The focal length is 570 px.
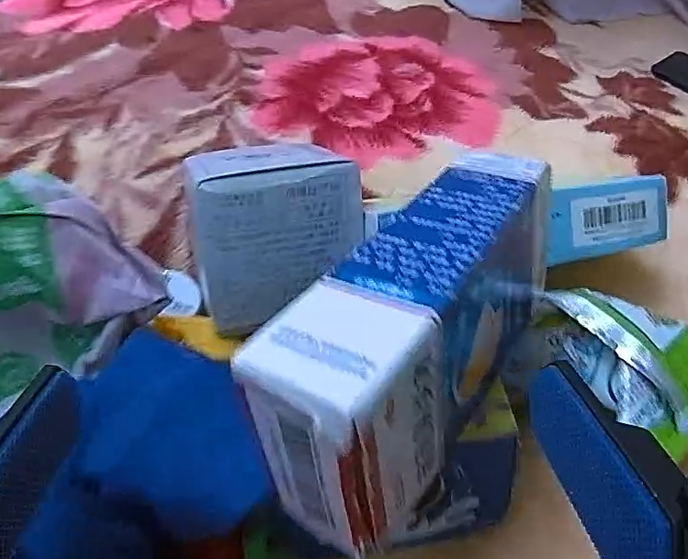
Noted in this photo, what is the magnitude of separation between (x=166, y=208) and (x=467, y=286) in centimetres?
20.1

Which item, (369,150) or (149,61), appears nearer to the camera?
(369,150)

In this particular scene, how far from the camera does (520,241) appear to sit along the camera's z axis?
6.05 inches

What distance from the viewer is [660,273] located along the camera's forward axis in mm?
258

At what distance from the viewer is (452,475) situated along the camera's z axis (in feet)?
0.508

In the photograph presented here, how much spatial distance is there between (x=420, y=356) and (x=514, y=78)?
394mm

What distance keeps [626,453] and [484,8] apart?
533mm

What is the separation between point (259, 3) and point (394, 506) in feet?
1.590

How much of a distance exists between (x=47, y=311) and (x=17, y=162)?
0.537 feet

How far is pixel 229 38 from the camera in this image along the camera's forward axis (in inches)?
16.97

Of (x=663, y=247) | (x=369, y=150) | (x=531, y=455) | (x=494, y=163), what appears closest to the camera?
(x=494, y=163)

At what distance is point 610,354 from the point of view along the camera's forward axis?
0.176 m

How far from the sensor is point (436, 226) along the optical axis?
0.462 ft

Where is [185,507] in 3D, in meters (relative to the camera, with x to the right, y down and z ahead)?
(-0.039, 0.058, 0.130)

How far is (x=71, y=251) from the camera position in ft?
0.607

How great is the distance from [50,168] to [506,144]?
11.67 inches

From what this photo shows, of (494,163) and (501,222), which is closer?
(501,222)

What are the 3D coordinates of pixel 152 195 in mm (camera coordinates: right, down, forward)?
(-102, -44, 289)

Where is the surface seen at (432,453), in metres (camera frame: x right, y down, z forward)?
(0.022, 0.043, 0.132)

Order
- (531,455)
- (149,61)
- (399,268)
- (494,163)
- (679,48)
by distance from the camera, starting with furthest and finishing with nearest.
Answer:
(679,48) > (149,61) > (531,455) > (494,163) > (399,268)

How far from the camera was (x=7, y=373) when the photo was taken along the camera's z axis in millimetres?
188

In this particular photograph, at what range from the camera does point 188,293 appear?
232 mm

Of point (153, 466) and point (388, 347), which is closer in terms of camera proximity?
point (388, 347)
